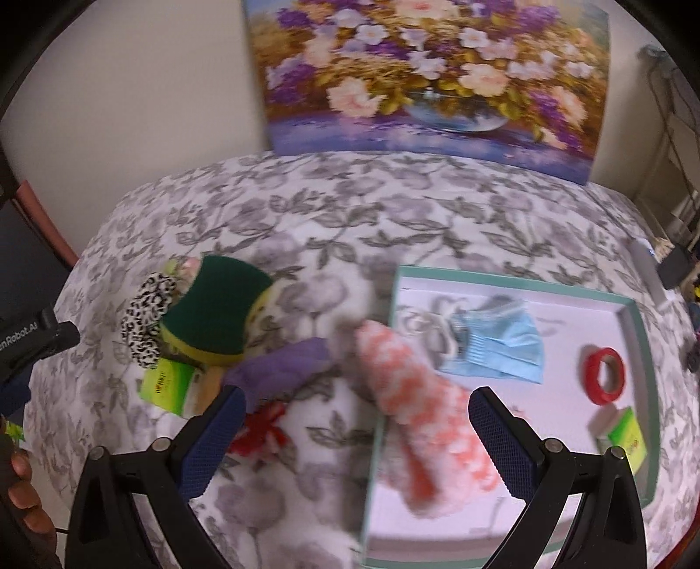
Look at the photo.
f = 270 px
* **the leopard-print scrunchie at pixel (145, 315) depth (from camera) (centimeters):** 16.4
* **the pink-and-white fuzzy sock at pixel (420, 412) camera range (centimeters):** 14.6
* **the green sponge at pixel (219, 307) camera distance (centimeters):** 19.7
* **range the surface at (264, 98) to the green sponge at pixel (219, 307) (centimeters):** 36.9
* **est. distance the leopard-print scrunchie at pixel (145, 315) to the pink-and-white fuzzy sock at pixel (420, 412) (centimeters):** 21.1
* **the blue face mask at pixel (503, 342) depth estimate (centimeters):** 18.2
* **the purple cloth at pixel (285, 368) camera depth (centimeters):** 17.3
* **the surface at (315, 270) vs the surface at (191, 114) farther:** surface at (191, 114)
